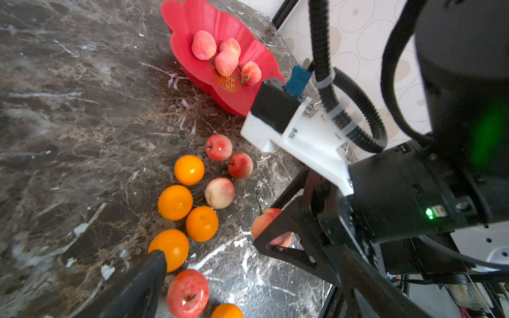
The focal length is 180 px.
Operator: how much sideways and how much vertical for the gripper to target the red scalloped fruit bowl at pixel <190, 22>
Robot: The offset is 0.108 m left and 0.147 m up.
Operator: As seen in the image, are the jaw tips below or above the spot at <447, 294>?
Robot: In the image, the jaw tips are above the spot at <447, 294>.
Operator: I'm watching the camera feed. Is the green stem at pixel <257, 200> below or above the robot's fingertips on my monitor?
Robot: The green stem at pixel <257, 200> appears above the robot's fingertips in the photo.
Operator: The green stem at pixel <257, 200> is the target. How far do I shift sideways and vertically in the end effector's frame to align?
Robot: To center the green stem at pixel <257, 200> on the tool axis, the gripper moves 0.009 m right and 0.087 m down.
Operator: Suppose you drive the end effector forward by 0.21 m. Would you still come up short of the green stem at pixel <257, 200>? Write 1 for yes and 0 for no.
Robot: 0
